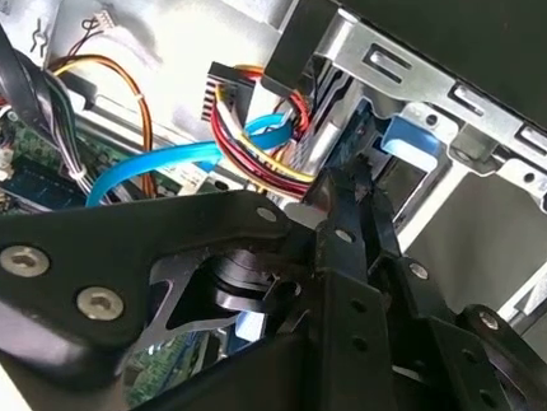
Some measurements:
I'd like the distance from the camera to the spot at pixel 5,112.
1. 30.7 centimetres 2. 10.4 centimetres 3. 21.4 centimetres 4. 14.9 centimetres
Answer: 1
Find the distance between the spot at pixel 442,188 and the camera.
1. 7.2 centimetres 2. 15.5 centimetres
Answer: 2
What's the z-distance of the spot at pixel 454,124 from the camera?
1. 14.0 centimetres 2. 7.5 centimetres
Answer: 1
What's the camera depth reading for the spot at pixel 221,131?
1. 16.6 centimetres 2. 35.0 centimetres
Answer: 1
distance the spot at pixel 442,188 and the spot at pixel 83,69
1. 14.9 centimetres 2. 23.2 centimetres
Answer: 2
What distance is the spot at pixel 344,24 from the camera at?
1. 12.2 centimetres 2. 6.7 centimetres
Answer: 1
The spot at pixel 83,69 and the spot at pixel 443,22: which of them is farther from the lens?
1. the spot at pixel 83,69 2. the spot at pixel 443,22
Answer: 1
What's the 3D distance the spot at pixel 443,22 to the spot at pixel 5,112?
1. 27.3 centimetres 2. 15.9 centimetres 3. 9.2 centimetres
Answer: 1
